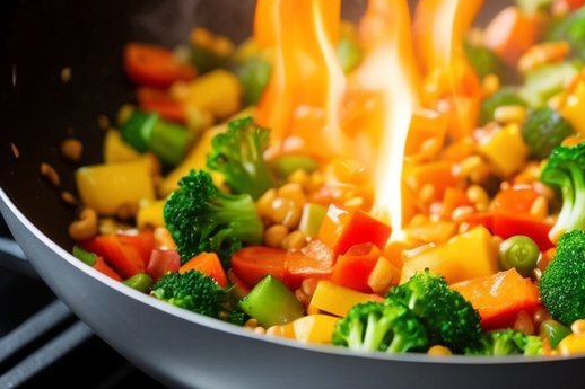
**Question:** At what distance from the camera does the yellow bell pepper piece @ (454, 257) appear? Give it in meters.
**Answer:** ~0.659 meters

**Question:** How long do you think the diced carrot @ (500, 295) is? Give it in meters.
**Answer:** ~0.023 meters

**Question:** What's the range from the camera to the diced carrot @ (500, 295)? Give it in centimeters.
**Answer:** ~63.8 centimeters

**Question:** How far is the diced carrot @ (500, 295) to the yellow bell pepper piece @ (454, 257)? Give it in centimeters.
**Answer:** ~2.6 centimeters

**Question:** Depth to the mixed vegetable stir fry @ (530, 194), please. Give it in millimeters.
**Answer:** ~689 millimeters

